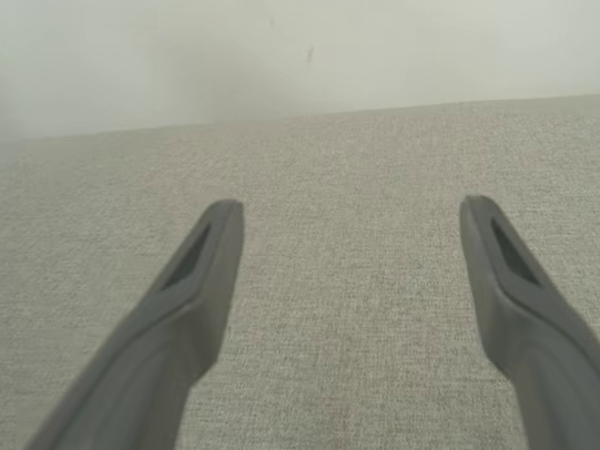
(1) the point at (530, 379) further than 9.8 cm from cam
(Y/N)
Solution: N
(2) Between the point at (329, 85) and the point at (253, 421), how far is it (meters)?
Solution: That's roughly 0.441 m.
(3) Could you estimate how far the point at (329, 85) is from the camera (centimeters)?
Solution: Maybe 57.3 cm.
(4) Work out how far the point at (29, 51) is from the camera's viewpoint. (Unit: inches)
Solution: I'd say 24.5 in.
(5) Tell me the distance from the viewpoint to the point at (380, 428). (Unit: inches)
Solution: Its depth is about 7.1 in.
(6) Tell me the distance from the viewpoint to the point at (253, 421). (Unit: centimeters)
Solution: Around 19.2 cm.
